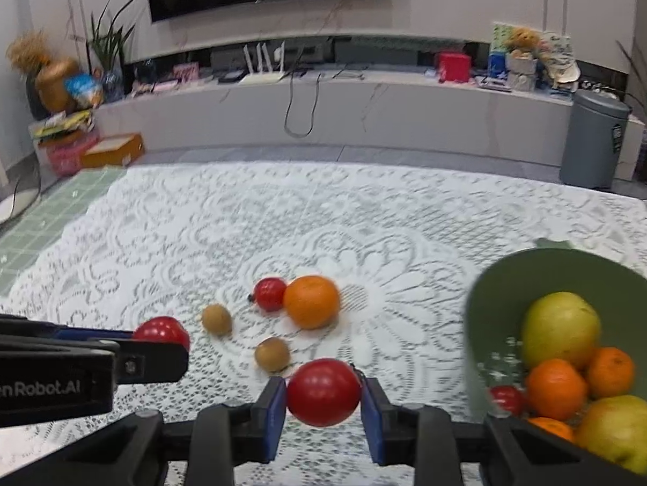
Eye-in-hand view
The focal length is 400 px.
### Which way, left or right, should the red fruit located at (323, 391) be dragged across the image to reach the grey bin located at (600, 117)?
right

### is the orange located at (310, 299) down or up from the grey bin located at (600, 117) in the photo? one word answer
down

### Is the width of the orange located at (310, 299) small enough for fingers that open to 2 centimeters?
no

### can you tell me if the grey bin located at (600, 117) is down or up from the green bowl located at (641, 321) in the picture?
up

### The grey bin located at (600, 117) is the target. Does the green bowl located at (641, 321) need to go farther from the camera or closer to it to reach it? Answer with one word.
farther

